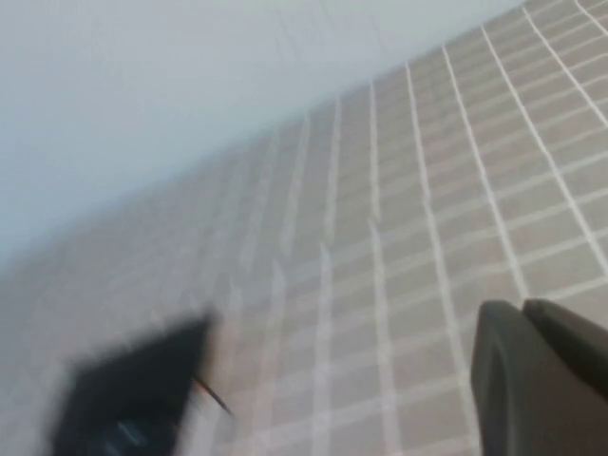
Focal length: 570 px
[request] Find the distance between pixel (61, 83) and pixel (595, 256). Measure in centimetres.
[reply] Approx. 71.7 cm
[request] So which is further, pixel (595, 256) or pixel (180, 395)?
[reply] Pixel (180, 395)
[request] Between pixel (330, 80) and pixel (180, 395), what's the distance? Measure in centimetres.
[reply] Approx. 50.7 cm
[request] Estimate the depth separation of pixel (61, 83) relative to pixel (197, 352). Measure in centimetres.
[reply] Approx. 30.1 cm
